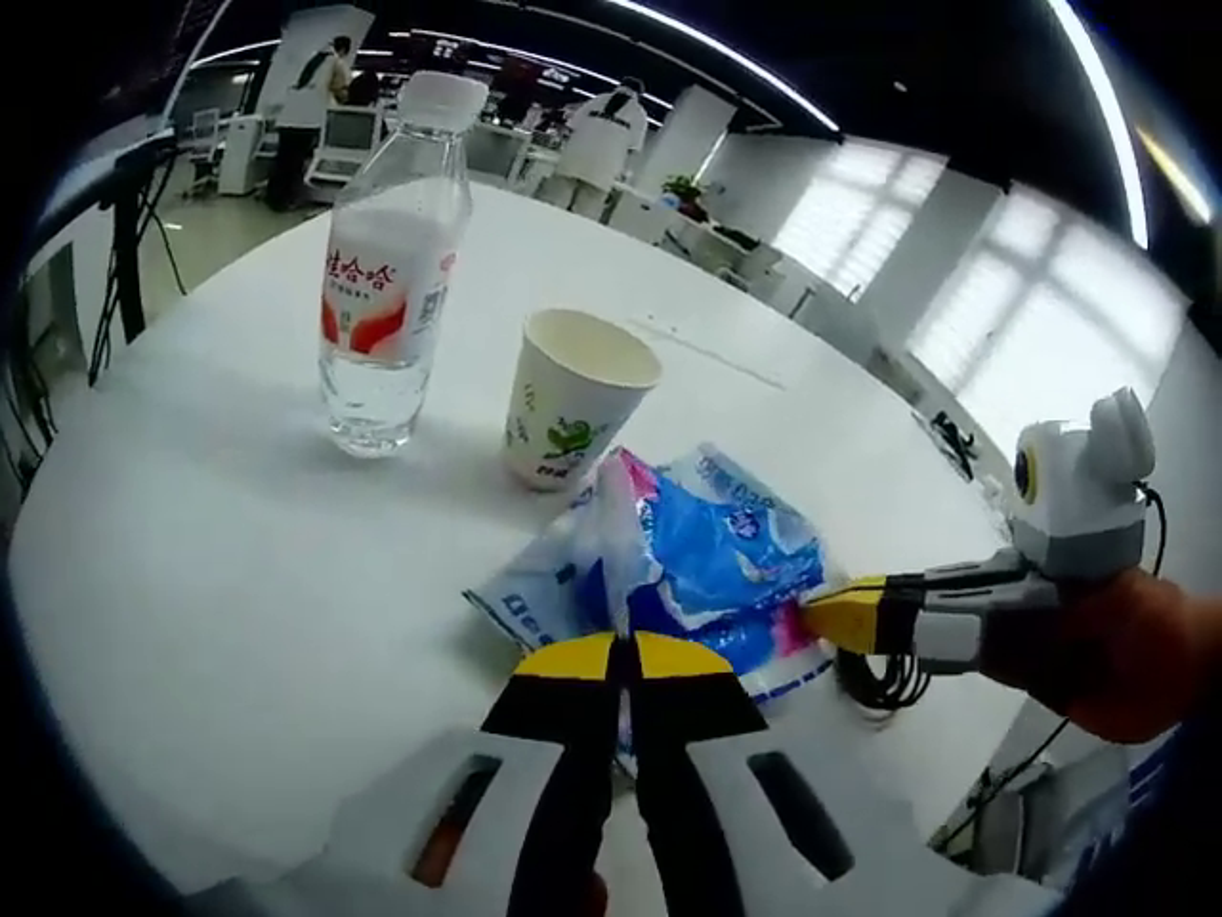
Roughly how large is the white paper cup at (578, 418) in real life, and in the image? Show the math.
Physical span ≈ 9.2 cm
Edge pixels: (566, 485), (598, 320)
Span in the image = √((598 - 566)² + (485 - 320)²) = 168 px
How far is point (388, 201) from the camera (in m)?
0.10
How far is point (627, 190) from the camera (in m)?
2.54
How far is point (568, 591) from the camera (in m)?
0.17
